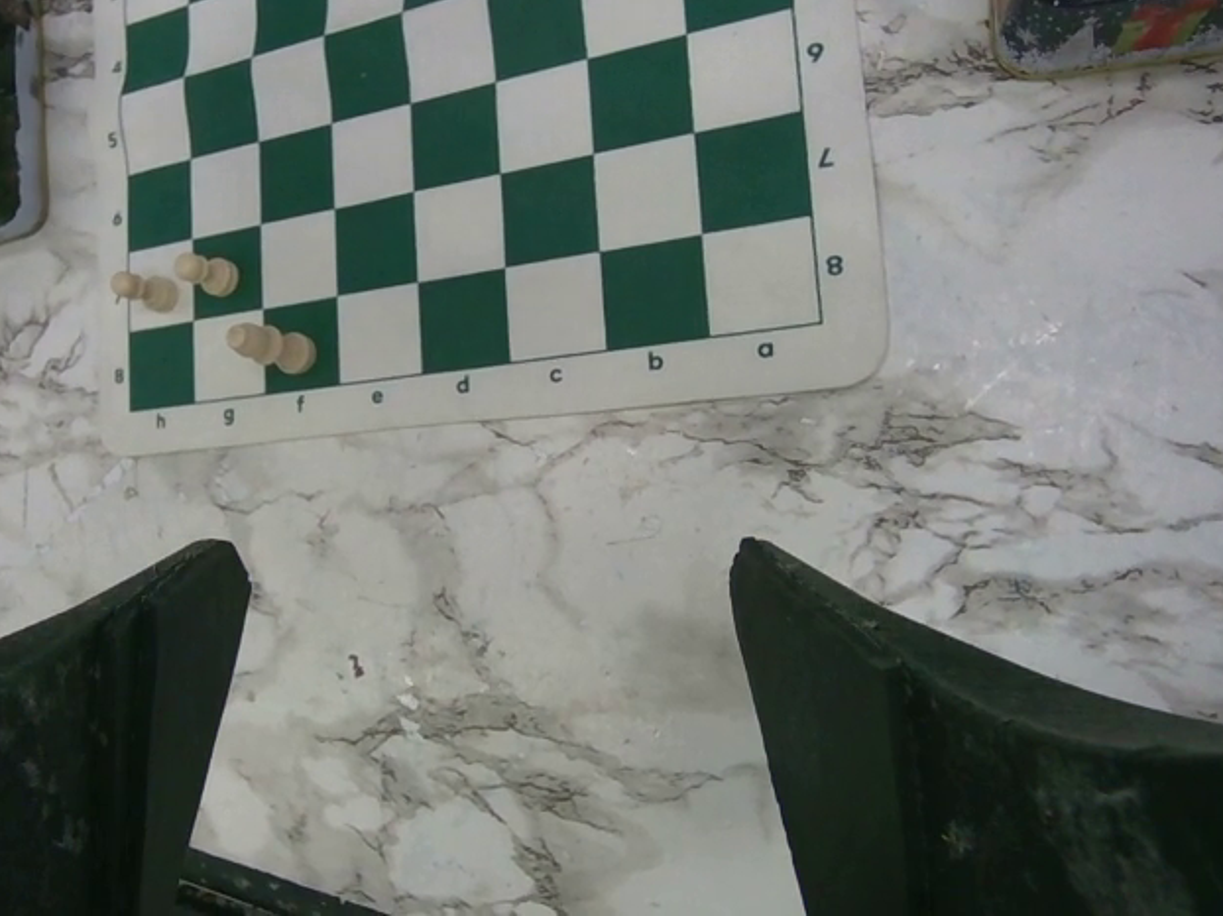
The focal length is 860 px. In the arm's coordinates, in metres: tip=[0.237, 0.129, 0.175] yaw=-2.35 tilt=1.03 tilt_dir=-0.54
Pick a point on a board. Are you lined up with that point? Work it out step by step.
Board: pixel (518, 173)
Going straight down, the gripper lands at: (668, 550)
Error right in the picture ≈ -0.051 m
Error up in the picture ≈ 0.142 m
Picture right, in the arm's axes = (cos(yaw), sin(yaw)) = (cos(-2.35), sin(-2.35)) = (-0.703, -0.711)
Picture up, in the arm's axes = (-sin(yaw), cos(yaw)) = (0.711, -0.703)
Move = error right × picture right + error up × picture up = -0.051 × (-0.703, -0.711) + 0.142 × (0.711, -0.703) = (0.137, -0.064) m
Goal = tip + move = (0.237, 0.129) + (0.137, -0.064) = (0.374, 0.065) m
Distance to move = √(0.137² + (-0.064)²) = 0.151 m
Lined up (within 0.02 m)? 0.151 ≥ 0.02, so no
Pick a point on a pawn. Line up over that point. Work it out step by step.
Pawn: pixel (211, 272)
Going straight down, the gripper lands at: (668, 550)
Error right in the picture ≈ -0.189 m
Error up in the picture ≈ 0.118 m
Picture right, in the arm's axes = (cos(yaw), sin(yaw)) = (cos(-2.35), sin(-2.35)) = (-0.703, -0.711)
Picture up, in the arm's axes = (-sin(yaw), cos(yaw)) = (0.711, -0.703)
Move = error right × picture right + error up × picture up = -0.189 × (-0.703, -0.711) + 0.118 × (0.711, -0.703) = (0.217, 0.051) m
Goal = tip + move = (0.237, 0.129) + (0.217, 0.051) = (0.454, 0.180) m
Distance to move = √(0.217² + 0.051²) = 0.223 m
Lined up before the move (within 0.02 m)? 0.223 ≥ 0.02, so no
